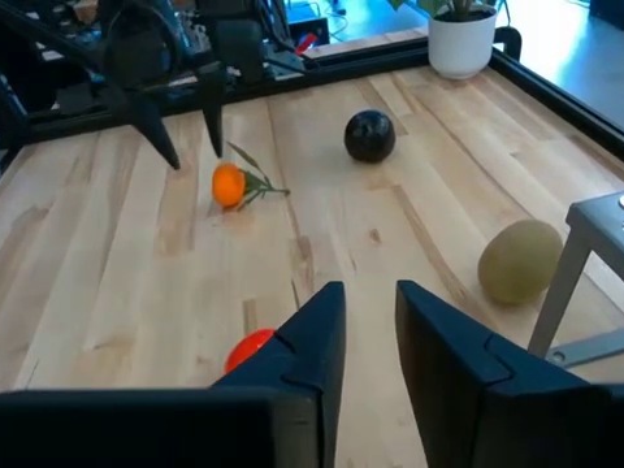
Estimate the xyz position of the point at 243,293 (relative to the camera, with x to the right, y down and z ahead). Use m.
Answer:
(-0.058, 0.050, 0.367)

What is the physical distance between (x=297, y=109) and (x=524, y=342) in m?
0.451

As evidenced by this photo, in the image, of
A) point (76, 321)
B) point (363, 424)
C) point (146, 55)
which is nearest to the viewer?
point (363, 424)

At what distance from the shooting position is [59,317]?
1.244ft

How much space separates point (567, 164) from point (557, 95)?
137 millimetres

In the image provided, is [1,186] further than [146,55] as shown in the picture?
Yes

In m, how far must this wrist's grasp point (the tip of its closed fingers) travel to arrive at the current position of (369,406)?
0.193

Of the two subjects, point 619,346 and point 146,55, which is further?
point 146,55

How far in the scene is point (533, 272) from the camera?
290 millimetres

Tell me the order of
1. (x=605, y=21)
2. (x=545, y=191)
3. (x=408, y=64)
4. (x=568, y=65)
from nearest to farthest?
(x=545, y=191)
(x=408, y=64)
(x=568, y=65)
(x=605, y=21)

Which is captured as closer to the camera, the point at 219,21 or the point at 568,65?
the point at 219,21

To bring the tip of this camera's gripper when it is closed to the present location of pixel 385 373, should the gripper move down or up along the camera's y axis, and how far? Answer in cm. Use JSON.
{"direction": "down", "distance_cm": 7.8}

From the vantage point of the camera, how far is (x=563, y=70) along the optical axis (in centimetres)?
244.8

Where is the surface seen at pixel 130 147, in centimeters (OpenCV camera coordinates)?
(-25.1, -12.0, 60.4)

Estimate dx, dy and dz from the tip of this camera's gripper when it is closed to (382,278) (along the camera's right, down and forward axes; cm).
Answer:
(4.2, 2.0, 24.5)

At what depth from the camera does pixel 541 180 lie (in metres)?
0.416

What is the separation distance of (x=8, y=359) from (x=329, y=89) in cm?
51.8

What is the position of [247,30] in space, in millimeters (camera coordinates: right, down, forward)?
(-89, -282, 592)

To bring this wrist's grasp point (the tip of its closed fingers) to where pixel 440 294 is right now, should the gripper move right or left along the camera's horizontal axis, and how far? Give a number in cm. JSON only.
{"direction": "right", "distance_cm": 8.5}

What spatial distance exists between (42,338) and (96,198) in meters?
0.201

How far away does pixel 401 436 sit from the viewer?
0.258 metres

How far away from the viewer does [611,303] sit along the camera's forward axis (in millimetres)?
299

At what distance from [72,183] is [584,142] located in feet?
2.020

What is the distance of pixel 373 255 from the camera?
0.376 metres

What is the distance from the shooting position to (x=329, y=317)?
8.3 cm

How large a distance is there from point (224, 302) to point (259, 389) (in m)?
0.336

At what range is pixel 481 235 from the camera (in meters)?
0.372
